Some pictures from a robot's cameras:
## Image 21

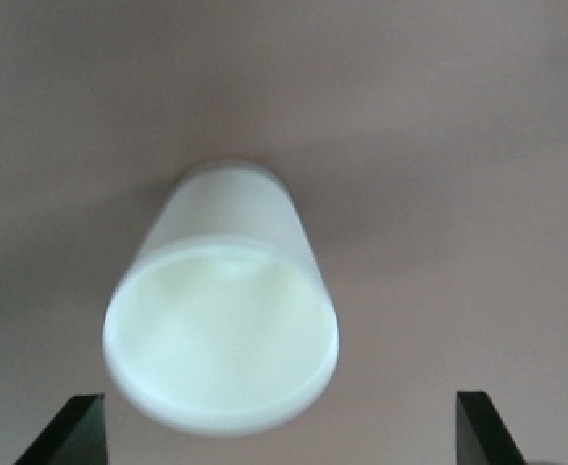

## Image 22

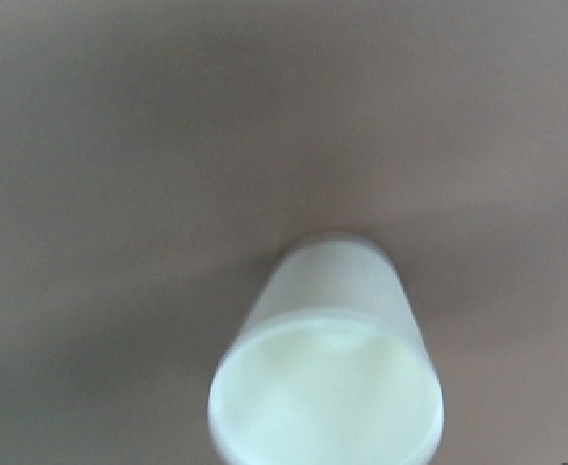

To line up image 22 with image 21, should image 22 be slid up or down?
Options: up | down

up

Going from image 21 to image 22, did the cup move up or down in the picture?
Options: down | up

down

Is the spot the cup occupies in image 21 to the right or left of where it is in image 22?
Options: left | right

left

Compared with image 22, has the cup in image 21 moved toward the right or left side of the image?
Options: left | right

left

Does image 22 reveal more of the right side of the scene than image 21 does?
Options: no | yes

no

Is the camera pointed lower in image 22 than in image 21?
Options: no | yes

no

